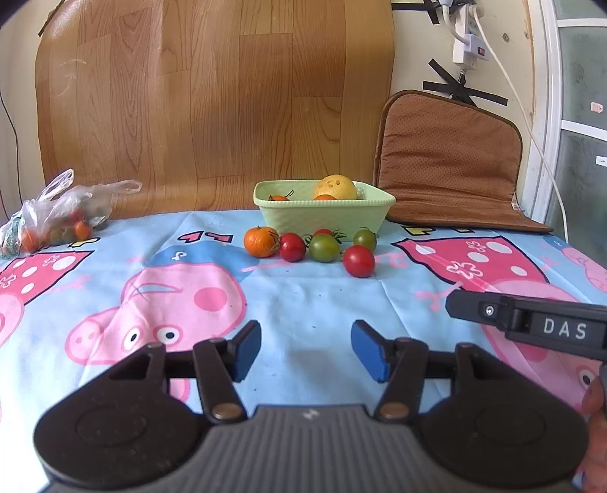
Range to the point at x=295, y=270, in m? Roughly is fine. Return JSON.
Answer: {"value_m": 0.27}
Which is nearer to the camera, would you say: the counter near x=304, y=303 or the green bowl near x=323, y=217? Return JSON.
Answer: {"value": "counter"}
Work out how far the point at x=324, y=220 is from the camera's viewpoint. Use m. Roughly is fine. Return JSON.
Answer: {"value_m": 0.31}
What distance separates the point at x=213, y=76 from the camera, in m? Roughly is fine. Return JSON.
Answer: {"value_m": 0.39}
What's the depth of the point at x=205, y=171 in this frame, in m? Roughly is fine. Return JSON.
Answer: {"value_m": 0.48}
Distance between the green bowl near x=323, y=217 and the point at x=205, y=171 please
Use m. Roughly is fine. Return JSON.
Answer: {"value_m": 0.29}
